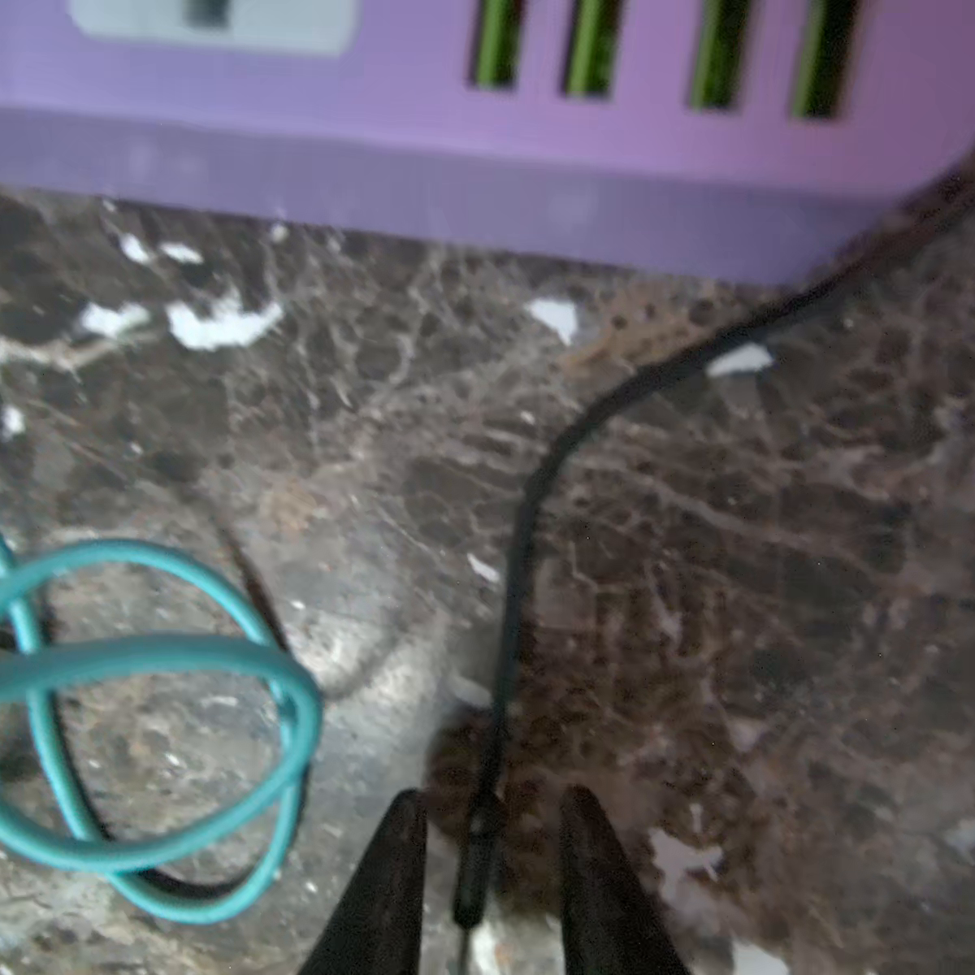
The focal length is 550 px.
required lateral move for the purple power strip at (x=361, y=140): left
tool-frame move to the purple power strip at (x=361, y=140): left: 1.4 cm; up: 9.4 cm; forward: 0.6 cm
